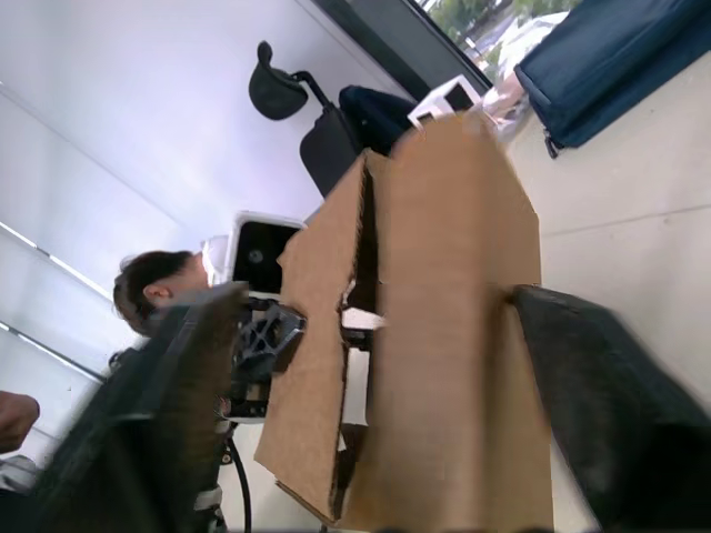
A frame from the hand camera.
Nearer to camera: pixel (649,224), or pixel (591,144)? pixel (649,224)
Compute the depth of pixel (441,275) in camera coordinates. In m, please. 0.097 metres
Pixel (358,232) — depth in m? 0.120 metres
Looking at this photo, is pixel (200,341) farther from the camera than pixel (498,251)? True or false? false
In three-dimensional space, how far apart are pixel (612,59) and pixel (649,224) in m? 0.193 metres
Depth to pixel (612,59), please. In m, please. 0.396 metres
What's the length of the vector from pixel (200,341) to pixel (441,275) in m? 0.052 metres
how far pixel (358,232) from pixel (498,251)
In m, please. 0.038 metres
